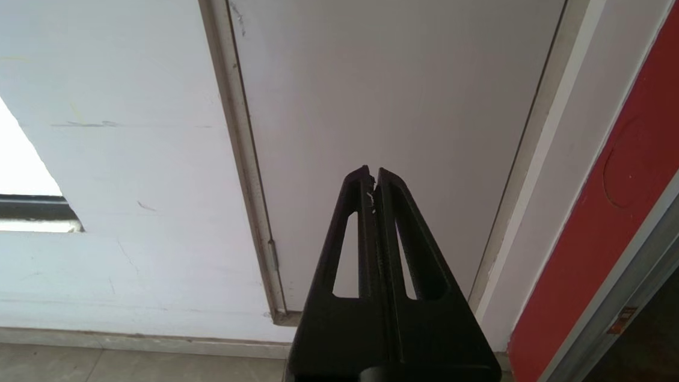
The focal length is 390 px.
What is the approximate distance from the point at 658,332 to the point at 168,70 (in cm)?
94.9

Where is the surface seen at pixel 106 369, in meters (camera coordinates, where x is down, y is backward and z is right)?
(0.534, -1.149, -0.700)

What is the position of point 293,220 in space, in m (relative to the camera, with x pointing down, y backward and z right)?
(0.064, -0.860, -0.102)

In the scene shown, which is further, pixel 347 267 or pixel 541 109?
pixel 347 267

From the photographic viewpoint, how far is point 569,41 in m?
0.581

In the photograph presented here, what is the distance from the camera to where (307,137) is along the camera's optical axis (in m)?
0.720

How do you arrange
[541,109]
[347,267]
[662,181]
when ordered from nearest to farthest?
[662,181], [541,109], [347,267]

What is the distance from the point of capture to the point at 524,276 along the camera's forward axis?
0.865 meters

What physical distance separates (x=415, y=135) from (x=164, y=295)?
78.2cm

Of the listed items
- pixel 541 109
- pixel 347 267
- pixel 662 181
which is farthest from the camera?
pixel 347 267

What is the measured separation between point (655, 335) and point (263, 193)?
0.781 meters

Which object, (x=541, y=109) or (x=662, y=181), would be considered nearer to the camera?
(x=662, y=181)

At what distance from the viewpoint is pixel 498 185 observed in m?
0.760

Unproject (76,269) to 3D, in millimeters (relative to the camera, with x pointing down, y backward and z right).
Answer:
(202, -987, -675)

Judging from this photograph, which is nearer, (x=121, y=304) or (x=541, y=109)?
(x=541, y=109)

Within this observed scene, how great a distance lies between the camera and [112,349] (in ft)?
3.927

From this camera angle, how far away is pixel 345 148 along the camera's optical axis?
2.399 feet

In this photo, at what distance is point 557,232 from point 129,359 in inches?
48.06

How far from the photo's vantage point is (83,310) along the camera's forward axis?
1119mm

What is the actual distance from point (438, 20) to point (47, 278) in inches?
44.92

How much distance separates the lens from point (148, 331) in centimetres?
115.5

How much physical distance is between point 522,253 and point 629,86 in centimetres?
37.8

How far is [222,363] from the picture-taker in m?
1.144
